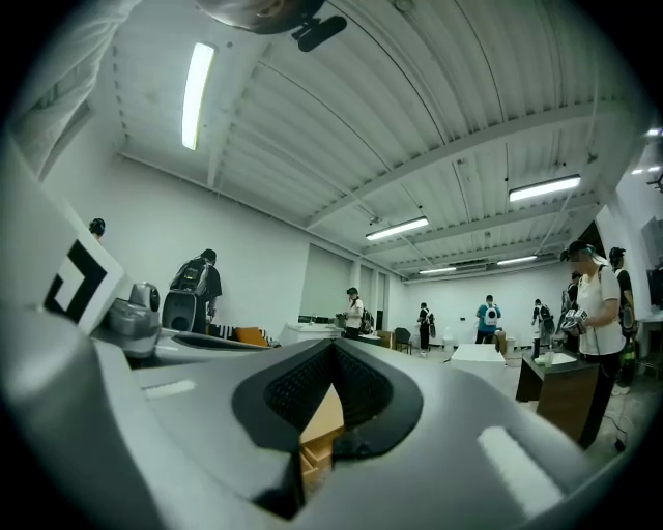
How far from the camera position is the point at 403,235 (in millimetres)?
3257

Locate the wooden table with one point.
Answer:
[321, 420]

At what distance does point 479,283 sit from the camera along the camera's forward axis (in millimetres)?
3800

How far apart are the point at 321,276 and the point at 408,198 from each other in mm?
2463

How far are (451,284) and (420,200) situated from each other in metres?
3.852

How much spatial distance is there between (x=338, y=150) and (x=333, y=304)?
3.194 metres

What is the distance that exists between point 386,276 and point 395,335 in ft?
6.491

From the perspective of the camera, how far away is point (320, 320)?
136.71 inches

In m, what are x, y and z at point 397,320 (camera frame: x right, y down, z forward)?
(2.187, 1.924, 4.949)

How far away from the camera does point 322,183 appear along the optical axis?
84.73 inches

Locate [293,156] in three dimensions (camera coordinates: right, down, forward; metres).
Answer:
(-0.476, -1.305, 1.668)

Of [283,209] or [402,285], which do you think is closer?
[283,209]

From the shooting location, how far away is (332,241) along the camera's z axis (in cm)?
360.0

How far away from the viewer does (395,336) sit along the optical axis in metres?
3.829

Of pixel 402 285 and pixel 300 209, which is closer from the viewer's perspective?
pixel 300 209

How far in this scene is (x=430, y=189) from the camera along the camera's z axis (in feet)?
6.339

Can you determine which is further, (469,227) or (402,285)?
(402,285)

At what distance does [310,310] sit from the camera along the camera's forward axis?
3.337 m
